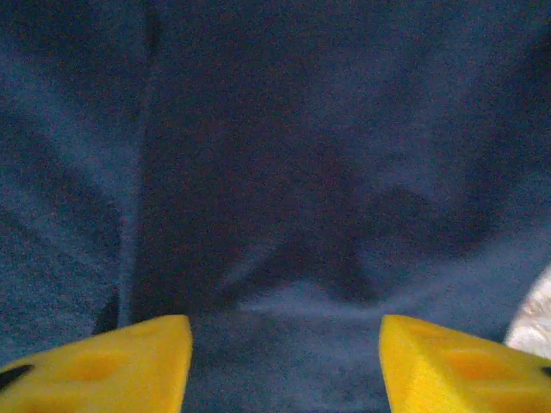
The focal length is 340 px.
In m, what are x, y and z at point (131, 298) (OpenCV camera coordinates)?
(-0.043, 0.027, 0.098)

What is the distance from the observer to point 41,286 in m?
0.09

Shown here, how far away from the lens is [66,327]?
0.10 m

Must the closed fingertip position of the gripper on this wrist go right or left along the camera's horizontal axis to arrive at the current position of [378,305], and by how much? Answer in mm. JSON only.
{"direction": "right", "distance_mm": 34}

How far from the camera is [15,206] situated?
0.281ft

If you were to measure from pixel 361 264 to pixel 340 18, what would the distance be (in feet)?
0.25

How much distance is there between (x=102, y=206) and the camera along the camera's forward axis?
3.56 inches

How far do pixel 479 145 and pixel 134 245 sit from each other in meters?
0.12

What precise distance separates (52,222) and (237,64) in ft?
0.21

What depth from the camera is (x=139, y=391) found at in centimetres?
6.4

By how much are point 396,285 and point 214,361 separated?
0.07 metres

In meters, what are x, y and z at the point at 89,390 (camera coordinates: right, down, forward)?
(-0.032, 0.031, 0.057)

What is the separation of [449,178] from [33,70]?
0.403 ft

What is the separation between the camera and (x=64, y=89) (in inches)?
3.15

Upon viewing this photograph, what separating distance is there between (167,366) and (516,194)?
131 millimetres

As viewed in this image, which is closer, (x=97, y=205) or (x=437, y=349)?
(x=437, y=349)

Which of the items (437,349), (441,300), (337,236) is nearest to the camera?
(437,349)

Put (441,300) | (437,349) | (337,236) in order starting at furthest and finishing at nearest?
(441,300)
(337,236)
(437,349)

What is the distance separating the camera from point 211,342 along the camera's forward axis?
11.2cm

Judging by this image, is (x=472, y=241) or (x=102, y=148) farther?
(x=472, y=241)

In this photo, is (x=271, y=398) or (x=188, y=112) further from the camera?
(x=271, y=398)

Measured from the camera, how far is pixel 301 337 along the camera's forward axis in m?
0.12

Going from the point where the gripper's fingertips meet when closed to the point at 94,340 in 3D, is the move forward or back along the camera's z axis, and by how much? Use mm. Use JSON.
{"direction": "back", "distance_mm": 19}

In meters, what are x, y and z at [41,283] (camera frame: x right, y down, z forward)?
(-0.067, 0.022, 0.094)

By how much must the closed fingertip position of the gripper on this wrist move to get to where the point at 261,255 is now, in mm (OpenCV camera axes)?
(-7, -20, 13)

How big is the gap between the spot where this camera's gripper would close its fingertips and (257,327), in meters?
0.02

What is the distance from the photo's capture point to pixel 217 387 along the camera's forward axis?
4.71 inches
